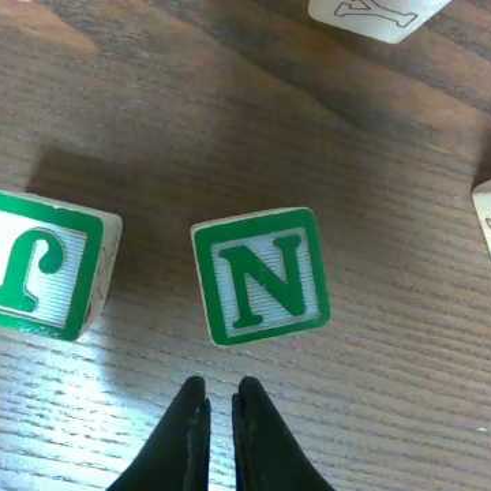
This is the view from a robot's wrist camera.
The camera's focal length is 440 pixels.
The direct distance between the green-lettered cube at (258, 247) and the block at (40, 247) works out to 0.05 meters.
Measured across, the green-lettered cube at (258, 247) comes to 0.03 meters.
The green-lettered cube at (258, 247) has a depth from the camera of 0.10 meters.
